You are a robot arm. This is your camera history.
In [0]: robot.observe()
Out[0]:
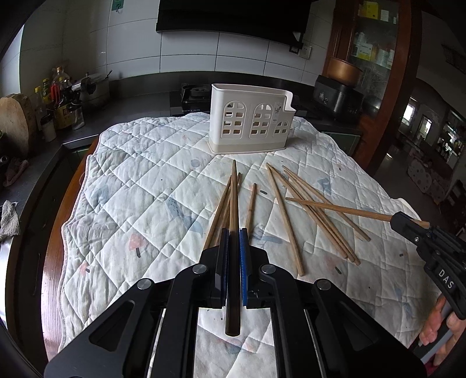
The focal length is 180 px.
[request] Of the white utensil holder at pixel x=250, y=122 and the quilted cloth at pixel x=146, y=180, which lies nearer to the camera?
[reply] The quilted cloth
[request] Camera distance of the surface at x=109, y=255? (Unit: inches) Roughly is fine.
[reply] 7 inches
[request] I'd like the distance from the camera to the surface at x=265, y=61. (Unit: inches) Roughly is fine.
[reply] 38 inches
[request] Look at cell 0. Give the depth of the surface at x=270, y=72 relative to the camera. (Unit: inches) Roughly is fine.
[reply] 40 inches
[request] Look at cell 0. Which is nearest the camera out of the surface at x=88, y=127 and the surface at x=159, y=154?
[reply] The surface at x=159, y=154
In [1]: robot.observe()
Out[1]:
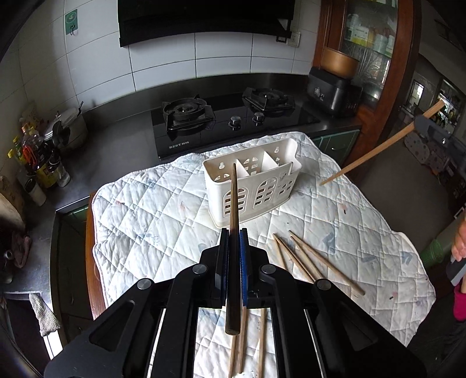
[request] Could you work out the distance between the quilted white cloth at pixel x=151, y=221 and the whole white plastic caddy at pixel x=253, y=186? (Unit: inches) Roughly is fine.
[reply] 10 inches
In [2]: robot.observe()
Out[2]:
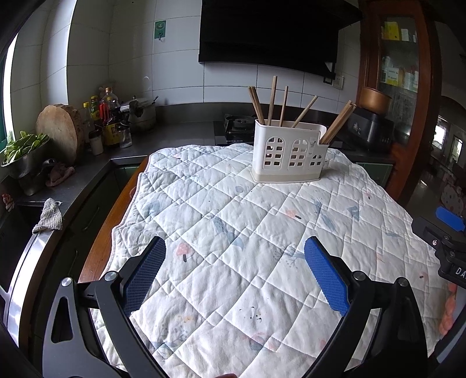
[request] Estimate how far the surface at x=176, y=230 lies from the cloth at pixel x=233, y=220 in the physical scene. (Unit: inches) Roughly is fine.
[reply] 4 inches
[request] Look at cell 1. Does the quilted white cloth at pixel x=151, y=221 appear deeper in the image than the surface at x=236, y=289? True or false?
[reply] True
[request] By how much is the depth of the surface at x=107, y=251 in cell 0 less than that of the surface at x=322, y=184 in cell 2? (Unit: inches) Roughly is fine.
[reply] 10 inches
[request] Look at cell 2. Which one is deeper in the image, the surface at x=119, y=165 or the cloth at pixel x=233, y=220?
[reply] The surface at x=119, y=165
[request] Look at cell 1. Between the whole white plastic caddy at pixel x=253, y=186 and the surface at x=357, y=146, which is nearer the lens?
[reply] The whole white plastic caddy at pixel x=253, y=186
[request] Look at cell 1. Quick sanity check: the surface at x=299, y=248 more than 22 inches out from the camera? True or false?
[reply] False
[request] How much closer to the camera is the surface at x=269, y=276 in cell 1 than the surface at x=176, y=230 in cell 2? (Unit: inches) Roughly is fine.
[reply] 9 inches
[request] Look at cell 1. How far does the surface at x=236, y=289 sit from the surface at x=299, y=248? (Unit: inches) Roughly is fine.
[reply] 12 inches
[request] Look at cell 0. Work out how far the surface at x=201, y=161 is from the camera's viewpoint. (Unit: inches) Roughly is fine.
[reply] 14 inches
